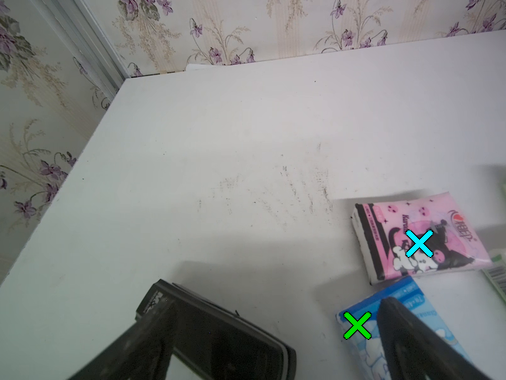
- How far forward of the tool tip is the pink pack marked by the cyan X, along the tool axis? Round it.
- 5 cm
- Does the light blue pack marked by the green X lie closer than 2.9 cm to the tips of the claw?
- nope
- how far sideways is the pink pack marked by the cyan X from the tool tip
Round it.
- right by 10 cm
